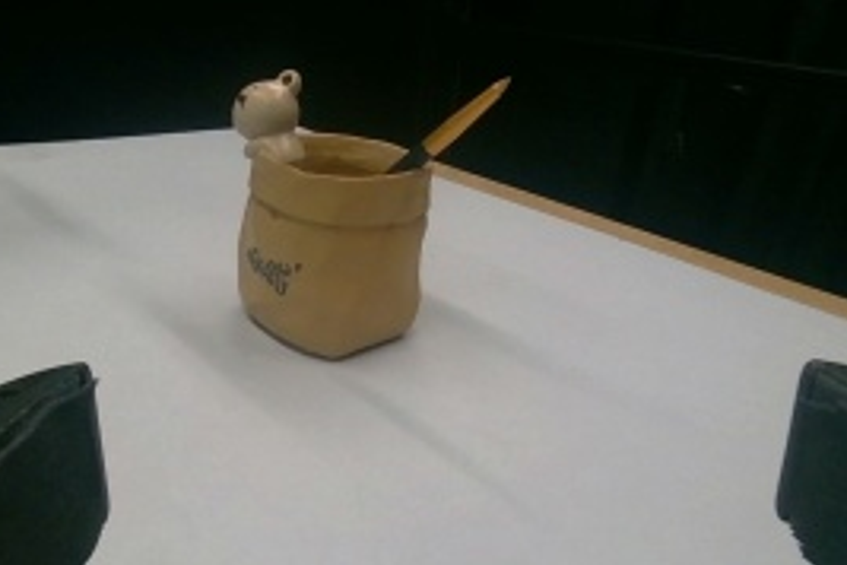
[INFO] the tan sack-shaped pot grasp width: 7.5 cm
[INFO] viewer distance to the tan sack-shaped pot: 26.2 cm
